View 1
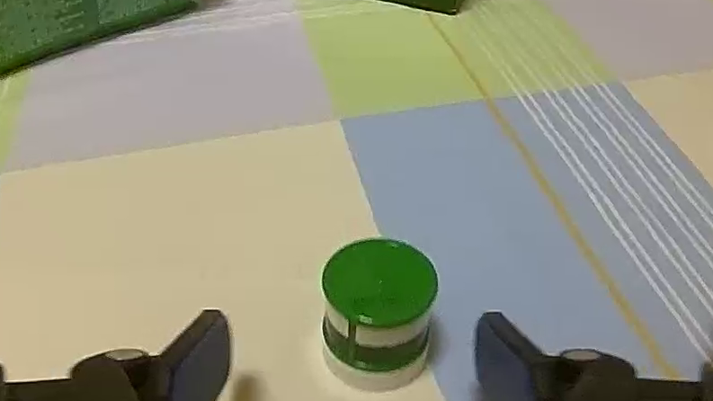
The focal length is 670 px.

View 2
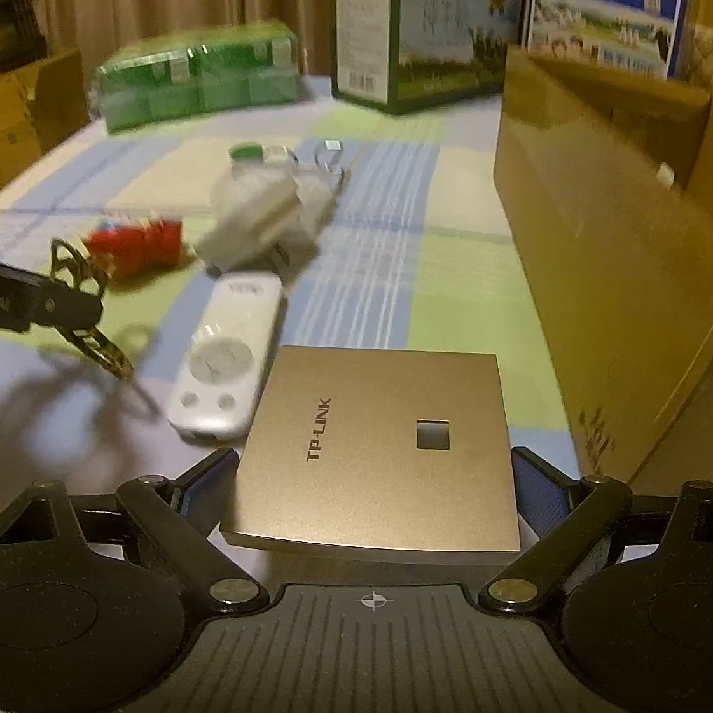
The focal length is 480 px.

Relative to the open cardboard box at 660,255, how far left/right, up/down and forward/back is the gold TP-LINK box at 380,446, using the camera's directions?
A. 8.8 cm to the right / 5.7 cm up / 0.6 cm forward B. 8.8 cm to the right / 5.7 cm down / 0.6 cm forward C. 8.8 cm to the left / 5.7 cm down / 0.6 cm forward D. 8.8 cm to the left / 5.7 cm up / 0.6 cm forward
C.
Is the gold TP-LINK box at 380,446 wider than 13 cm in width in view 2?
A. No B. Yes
A.
